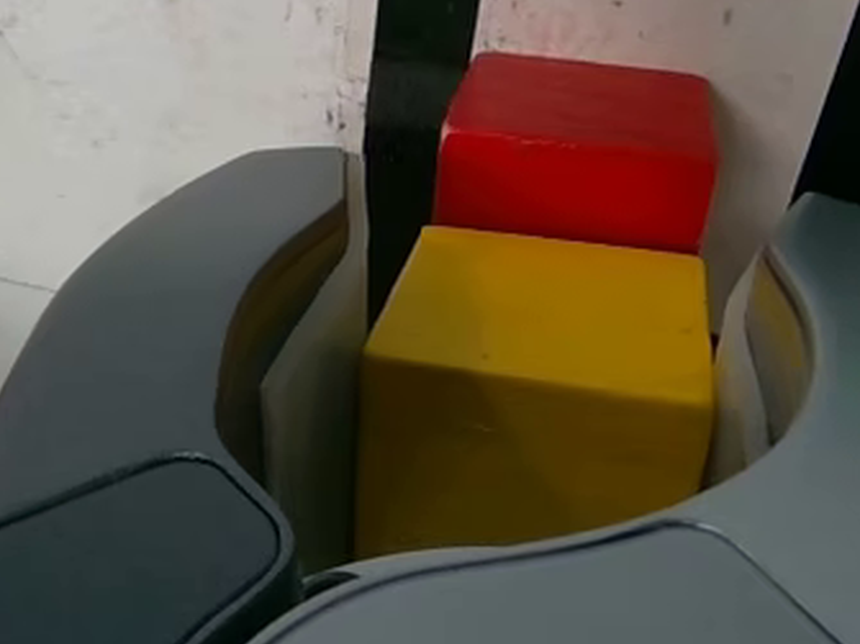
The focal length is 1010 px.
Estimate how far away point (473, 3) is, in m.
0.18
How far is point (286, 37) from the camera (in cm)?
18.8
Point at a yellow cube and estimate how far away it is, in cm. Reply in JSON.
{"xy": [535, 368], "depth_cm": 11.2}
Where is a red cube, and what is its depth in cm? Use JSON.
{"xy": [558, 150], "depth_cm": 14.1}
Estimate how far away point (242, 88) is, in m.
0.20
